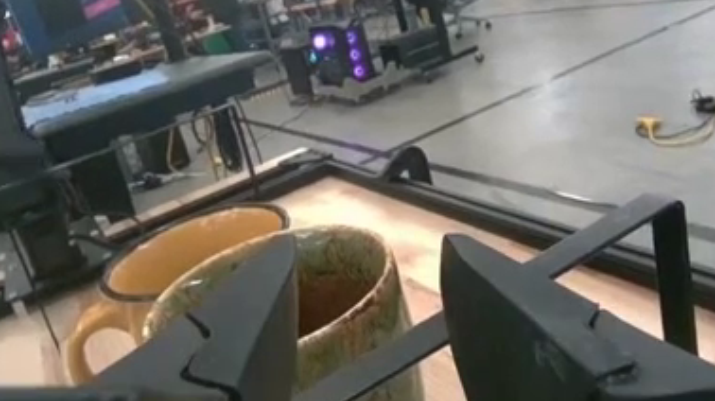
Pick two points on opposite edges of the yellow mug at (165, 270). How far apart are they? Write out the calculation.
Physical size: about 13.1 cm
Edge pixels: (64, 348), (250, 205)
Size in the image = sqrt((250 - 64)^2 + (348 - 205)^2) = 235 px
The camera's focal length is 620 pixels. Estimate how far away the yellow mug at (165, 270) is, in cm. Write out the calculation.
Distance = focal length * physical size / size in the image = 620 * 13.1 / 235 = 34.6 cm
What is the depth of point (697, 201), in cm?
229.9
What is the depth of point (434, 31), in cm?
506.8
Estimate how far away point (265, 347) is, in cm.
7.0
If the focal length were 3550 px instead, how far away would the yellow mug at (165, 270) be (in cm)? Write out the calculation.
Distance = focal length * physical size / size in the image = 3550 * 13.1 / 235 = 197.9 cm
